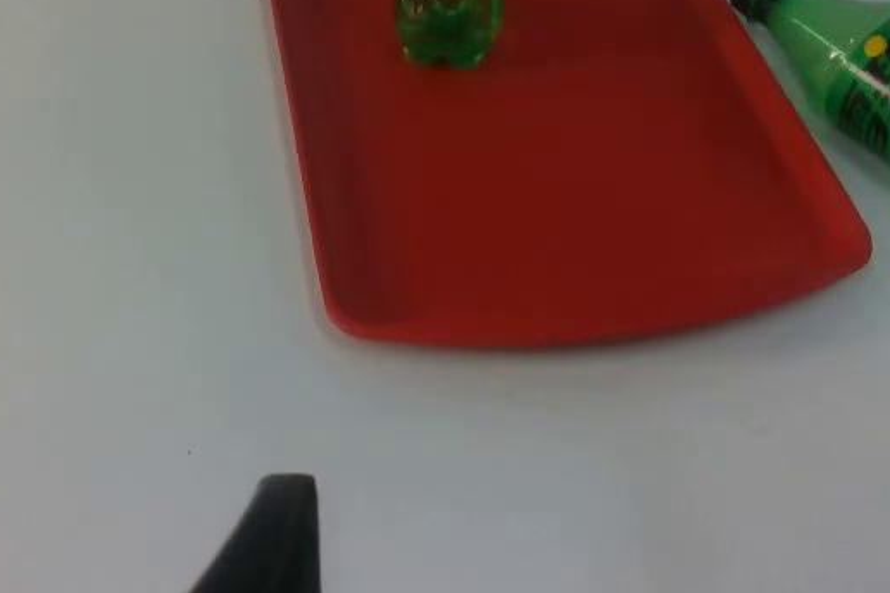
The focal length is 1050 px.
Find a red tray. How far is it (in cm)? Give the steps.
Position in the image: (621, 180)
Edge pixels: (296, 137), (760, 55)
Size in the image = √((760 − 296)² + (137 − 55)²) = 471 px
Physical size ≈ 25.7 cm
Distance = focal length × physical size / size in the image = 1050 × 25.7 / 471 = 57.3 cm
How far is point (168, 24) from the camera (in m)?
0.622
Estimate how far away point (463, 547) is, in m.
0.412
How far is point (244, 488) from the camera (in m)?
0.430
